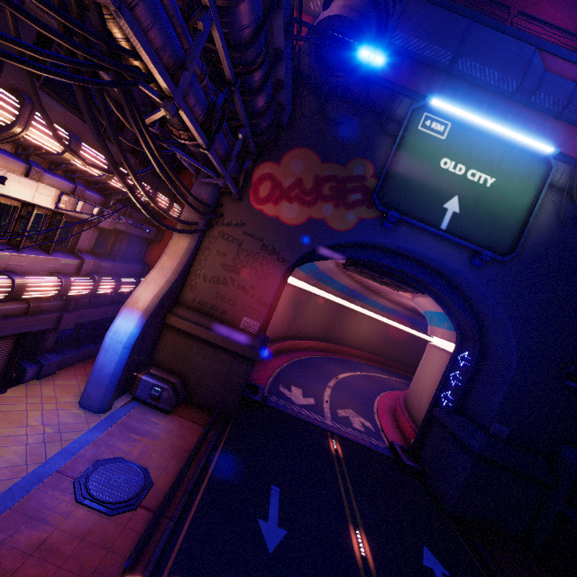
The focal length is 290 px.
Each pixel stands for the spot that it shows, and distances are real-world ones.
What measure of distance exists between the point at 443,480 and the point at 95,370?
1861 centimetres

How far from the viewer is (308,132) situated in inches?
591

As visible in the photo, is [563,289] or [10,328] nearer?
[10,328]

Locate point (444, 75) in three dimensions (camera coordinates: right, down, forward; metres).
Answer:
(9.06, -12.43, 16.81)

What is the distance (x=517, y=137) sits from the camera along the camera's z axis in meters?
13.8

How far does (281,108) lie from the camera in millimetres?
13078

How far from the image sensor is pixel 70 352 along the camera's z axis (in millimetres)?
13789

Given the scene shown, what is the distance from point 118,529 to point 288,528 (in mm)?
5589

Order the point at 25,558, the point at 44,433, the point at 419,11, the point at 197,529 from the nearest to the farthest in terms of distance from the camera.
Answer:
the point at 25,558 < the point at 197,529 < the point at 44,433 < the point at 419,11

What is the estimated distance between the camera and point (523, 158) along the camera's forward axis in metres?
14.3

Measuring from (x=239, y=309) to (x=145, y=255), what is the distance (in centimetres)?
703

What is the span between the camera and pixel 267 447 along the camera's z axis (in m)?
14.4

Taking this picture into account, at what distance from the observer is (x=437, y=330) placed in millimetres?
25000

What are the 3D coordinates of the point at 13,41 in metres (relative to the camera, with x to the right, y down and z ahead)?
(-3.80, -3.41, 3.99)

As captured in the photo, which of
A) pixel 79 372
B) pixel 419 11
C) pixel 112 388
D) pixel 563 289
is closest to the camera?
pixel 112 388

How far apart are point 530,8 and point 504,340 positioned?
29.8 m

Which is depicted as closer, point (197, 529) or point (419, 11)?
point (197, 529)

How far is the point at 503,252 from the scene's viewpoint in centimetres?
1438

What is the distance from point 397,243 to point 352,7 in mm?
9841

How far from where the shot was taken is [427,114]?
14.3 m

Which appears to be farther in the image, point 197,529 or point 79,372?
point 79,372

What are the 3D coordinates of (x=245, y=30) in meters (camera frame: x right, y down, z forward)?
(-1.16, -7.00, 7.82)

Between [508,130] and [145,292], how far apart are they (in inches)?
716
